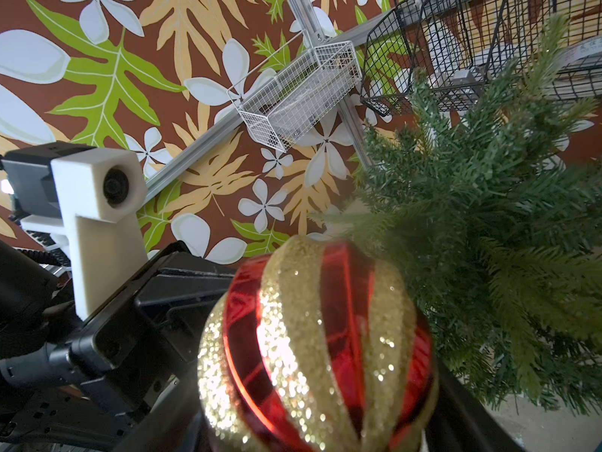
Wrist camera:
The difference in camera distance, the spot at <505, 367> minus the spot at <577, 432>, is -8.0 cm.
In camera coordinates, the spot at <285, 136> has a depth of 55.9 cm.
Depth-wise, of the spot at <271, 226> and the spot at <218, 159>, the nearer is the spot at <218, 159>.
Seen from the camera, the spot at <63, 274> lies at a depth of 19.4 cm.
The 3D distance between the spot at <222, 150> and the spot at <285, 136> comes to 18.6 cm.
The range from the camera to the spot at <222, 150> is 64.7 cm.
